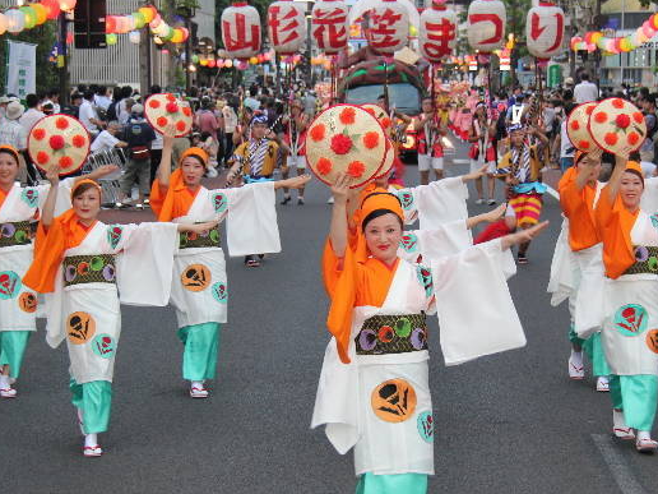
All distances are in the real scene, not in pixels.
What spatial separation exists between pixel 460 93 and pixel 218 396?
3723 centimetres

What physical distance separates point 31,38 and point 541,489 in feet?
118

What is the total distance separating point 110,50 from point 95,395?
60.7 m

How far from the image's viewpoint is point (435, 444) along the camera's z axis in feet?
24.9

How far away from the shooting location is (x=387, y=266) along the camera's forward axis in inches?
219

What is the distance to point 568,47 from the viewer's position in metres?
50.7

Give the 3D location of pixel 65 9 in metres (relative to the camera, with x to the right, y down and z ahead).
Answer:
(-3.82, -3.45, 19.11)

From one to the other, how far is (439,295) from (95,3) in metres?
16.9

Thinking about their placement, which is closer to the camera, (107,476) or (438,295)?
(438,295)

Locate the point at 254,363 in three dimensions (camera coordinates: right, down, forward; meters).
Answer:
(-0.58, 0.90, 10.13)

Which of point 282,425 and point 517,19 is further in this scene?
point 517,19

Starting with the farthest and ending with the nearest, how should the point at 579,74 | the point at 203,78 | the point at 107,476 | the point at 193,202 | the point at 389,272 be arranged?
the point at 203,78 > the point at 579,74 > the point at 193,202 > the point at 107,476 > the point at 389,272

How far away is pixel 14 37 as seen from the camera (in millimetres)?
39927

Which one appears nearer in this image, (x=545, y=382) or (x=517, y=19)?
(x=545, y=382)

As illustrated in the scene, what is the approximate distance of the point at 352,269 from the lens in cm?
547

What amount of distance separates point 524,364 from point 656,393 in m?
2.65

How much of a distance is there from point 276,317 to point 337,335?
675 centimetres

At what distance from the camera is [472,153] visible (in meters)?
23.1

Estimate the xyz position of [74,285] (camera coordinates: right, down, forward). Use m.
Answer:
(-1.49, 0.22, 7.69)

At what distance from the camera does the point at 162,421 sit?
27.3 ft

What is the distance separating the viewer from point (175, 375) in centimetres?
977

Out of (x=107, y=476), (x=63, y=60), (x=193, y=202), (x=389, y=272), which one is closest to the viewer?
(x=389, y=272)

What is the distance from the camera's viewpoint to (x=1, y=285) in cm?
910
